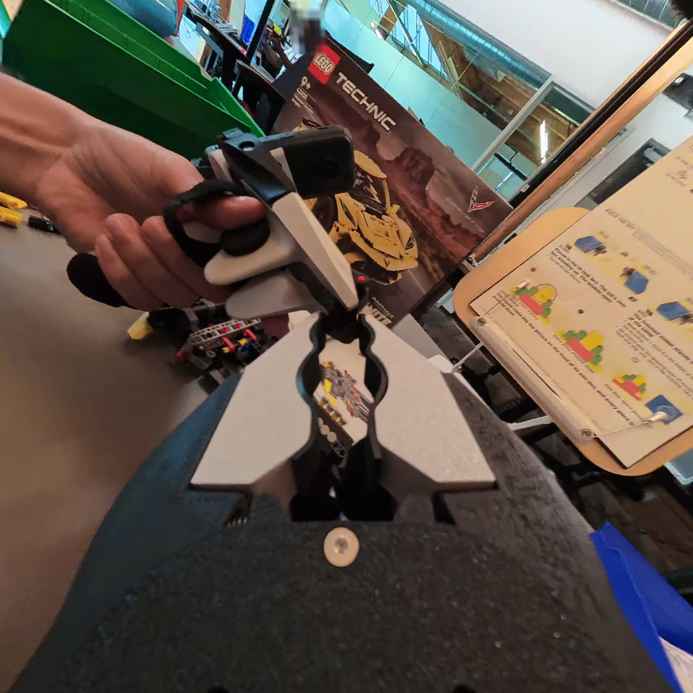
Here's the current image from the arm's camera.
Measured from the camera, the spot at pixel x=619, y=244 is 40.6 centimetres away.
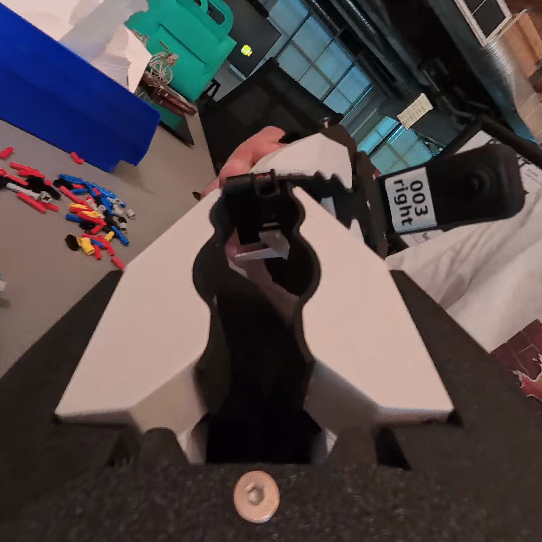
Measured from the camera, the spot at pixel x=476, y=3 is 319.2 centimetres away.
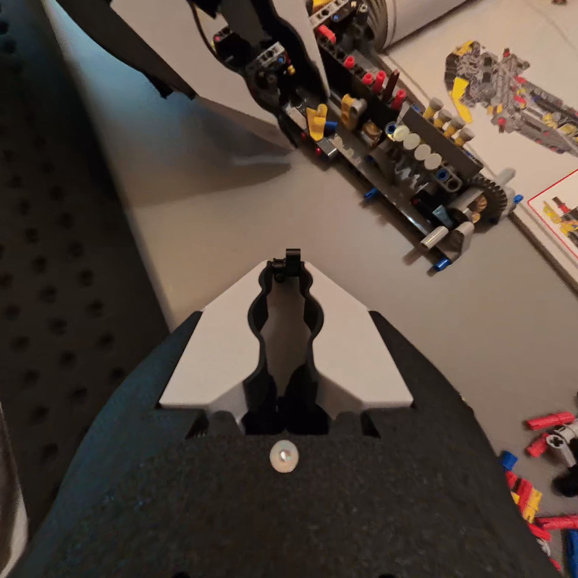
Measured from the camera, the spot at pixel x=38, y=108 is 17.1 centimetres away.
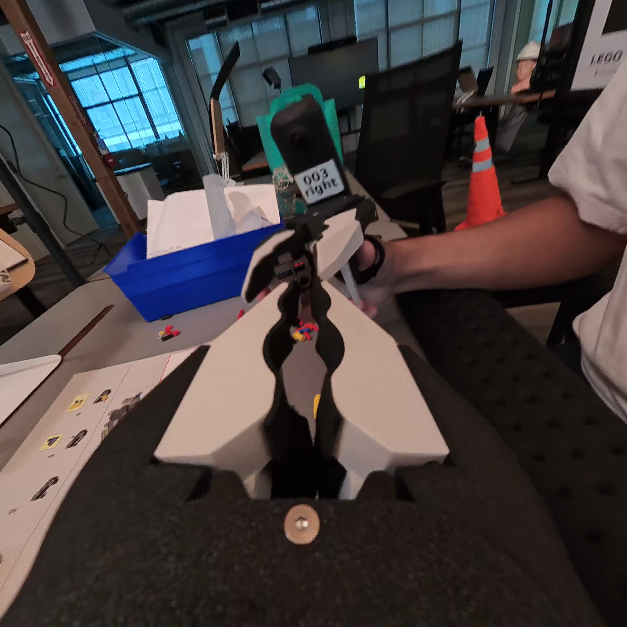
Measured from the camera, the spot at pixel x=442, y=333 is 30.0 centimetres away.
